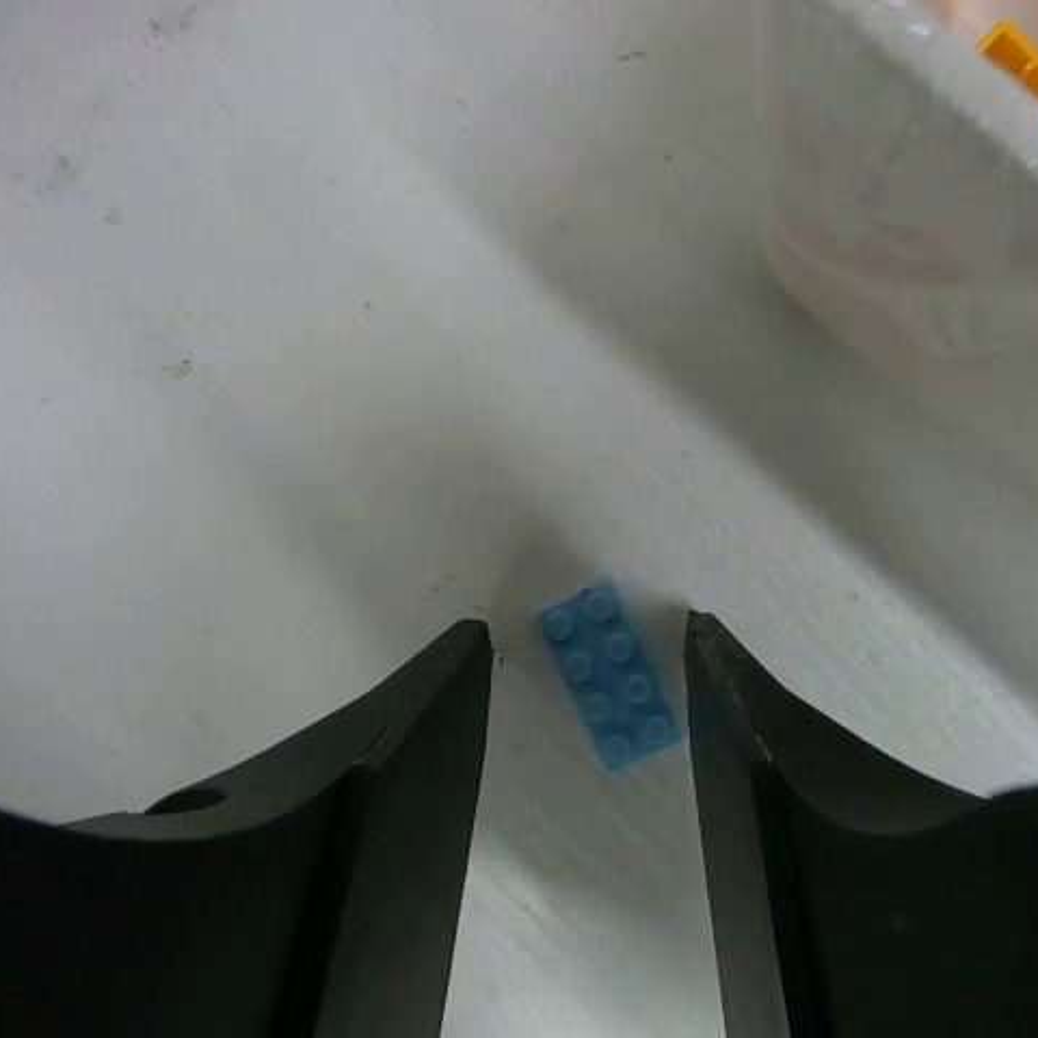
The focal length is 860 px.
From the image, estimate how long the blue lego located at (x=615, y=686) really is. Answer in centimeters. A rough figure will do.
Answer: 3cm
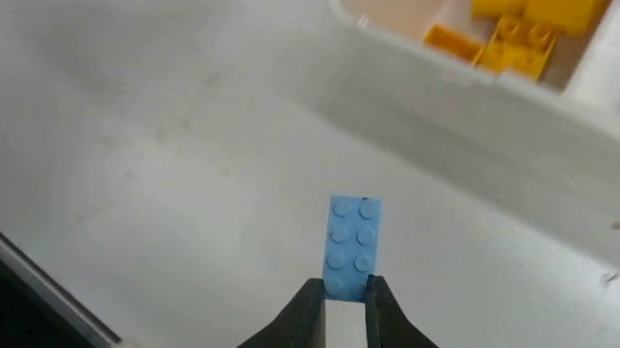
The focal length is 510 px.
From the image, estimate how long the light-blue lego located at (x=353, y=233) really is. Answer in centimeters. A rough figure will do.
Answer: 3cm
